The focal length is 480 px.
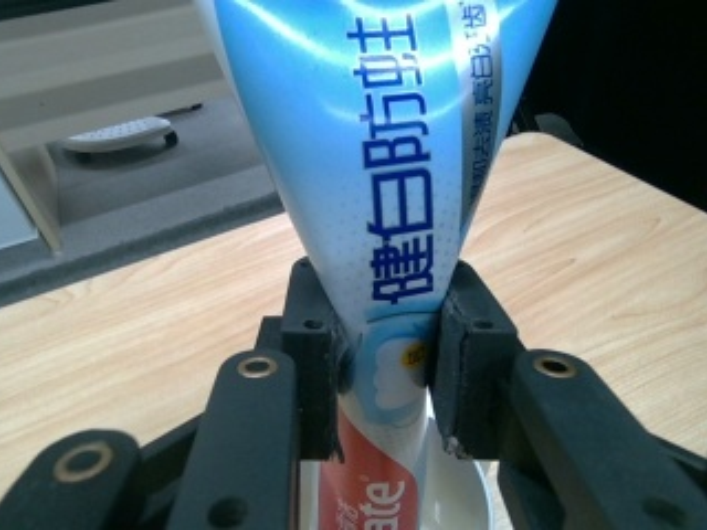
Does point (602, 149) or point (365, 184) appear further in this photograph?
point (602, 149)

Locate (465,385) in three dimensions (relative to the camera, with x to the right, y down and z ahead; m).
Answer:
(0.018, 0.020, 0.079)

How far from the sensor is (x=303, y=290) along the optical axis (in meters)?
0.090

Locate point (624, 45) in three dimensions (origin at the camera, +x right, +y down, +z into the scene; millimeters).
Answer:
(722, -588, 1311)

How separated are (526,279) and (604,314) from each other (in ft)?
0.187

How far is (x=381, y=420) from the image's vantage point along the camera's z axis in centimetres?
9.3

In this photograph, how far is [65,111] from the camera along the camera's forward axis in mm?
1253

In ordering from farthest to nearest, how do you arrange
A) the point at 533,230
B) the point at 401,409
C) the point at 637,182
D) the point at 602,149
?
the point at 602,149
the point at 637,182
the point at 533,230
the point at 401,409

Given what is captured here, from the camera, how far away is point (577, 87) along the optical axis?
1508 mm

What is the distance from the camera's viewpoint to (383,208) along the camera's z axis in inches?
2.96

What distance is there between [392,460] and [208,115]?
2301 mm

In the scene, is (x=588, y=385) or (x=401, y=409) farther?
(x=401, y=409)

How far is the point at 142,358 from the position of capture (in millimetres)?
327

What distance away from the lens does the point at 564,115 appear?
1.601 m

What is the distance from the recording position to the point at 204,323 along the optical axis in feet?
1.149

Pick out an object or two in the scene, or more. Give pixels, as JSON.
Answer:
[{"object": "white cup", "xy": [458, 497]}]

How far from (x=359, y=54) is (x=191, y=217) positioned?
159.1cm

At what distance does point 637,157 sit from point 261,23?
1.600 metres
